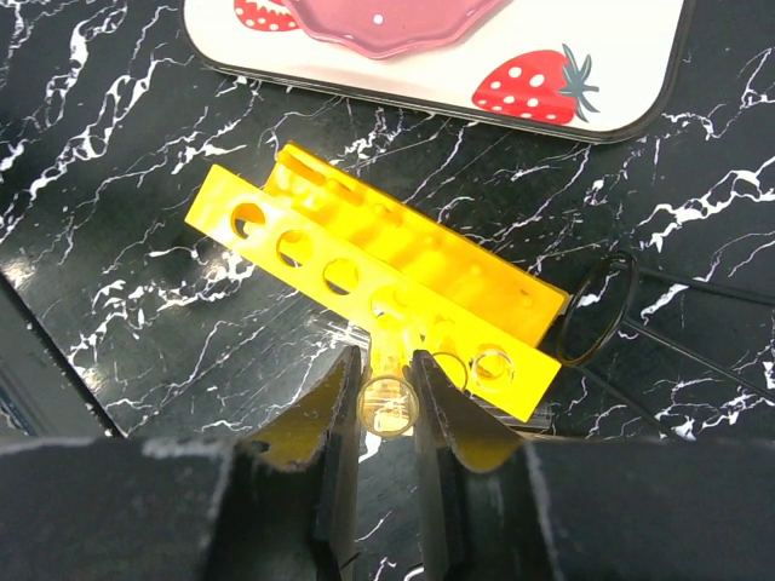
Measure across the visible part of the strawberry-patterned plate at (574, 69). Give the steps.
Real span: about 31.3 cm
Opposite edges: (224, 71), (676, 71)
Apparent span = 676 - 224 = 452 px
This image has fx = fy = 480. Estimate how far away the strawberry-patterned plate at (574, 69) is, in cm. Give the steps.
Depth = focal length * real span / apparent span = 480 * 31.3 / 452 = 33.2 cm
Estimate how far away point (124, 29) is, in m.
0.371
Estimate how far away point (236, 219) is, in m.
0.277
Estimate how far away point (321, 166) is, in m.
0.340
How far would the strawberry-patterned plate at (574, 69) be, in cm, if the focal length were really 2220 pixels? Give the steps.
Depth = focal length * real span / apparent span = 2220 * 31.3 / 452 = 153.7 cm
